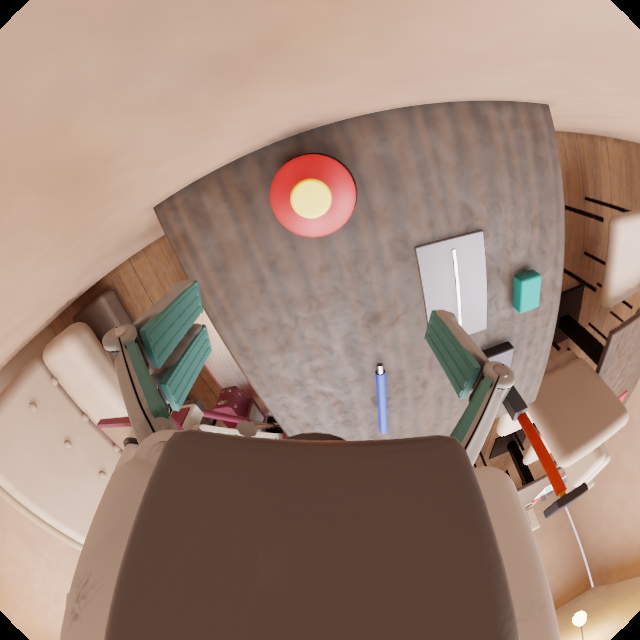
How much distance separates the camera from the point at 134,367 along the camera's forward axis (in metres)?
0.063

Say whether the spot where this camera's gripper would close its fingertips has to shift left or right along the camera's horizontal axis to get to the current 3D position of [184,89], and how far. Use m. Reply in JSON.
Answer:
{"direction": "left", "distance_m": 0.074}

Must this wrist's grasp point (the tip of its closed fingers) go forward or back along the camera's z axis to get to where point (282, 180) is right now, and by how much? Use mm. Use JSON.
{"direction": "forward", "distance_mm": 152}

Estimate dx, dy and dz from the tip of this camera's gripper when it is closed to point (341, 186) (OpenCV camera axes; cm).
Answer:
(2.8, -16.3, 15.5)

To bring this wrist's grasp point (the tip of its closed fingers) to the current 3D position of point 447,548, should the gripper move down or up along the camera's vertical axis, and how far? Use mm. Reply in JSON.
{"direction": "down", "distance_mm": 17}

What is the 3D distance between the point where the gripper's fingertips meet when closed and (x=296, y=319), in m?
0.354

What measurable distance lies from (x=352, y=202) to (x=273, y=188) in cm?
10.0

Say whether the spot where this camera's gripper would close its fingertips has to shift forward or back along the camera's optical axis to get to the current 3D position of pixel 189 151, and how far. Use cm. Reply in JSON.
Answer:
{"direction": "forward", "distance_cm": 7.0}

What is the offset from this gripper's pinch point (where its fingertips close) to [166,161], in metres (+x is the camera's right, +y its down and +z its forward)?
(-0.152, -0.159, 0.062)

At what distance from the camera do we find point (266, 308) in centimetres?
47.3

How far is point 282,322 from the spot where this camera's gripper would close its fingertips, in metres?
0.362

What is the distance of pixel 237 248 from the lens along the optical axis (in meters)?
0.415

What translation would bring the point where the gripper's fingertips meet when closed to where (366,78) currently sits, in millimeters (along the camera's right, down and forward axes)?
(43, -215, 26)

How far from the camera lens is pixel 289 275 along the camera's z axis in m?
0.440

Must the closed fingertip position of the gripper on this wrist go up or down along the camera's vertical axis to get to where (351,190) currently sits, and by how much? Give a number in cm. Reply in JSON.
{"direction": "up", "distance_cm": 16.0}

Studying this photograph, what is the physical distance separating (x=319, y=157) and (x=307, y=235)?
4.04 inches

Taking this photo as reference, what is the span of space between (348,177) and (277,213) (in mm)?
100

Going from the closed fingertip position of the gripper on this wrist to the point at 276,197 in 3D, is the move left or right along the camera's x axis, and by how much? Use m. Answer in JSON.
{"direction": "left", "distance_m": 0.052}

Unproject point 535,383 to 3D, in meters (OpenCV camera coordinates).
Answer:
(0.658, 0.194, 0.588)

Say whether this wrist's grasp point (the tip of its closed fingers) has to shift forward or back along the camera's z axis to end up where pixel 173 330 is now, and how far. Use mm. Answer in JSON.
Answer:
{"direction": "back", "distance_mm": 34}
